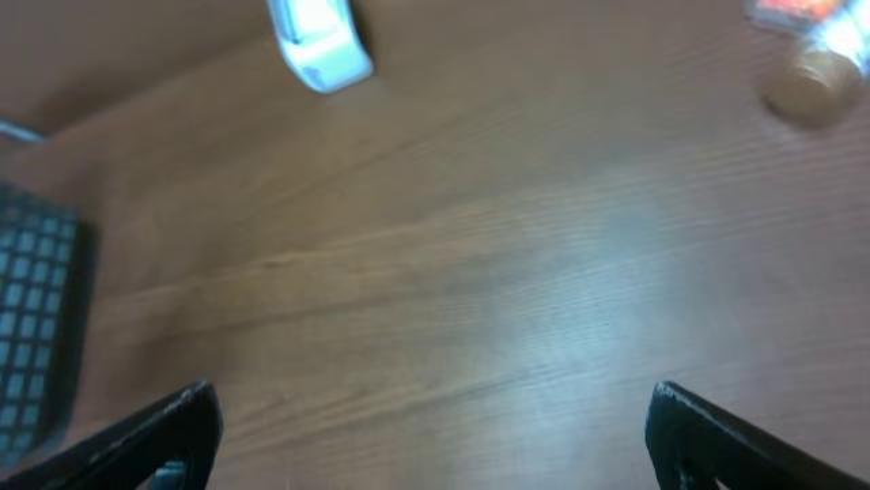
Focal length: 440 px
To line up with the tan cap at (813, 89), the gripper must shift right.
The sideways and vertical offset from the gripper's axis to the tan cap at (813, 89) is 27.8 cm right and 4.1 cm up.
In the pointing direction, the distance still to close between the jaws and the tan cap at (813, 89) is 26.7 cm.
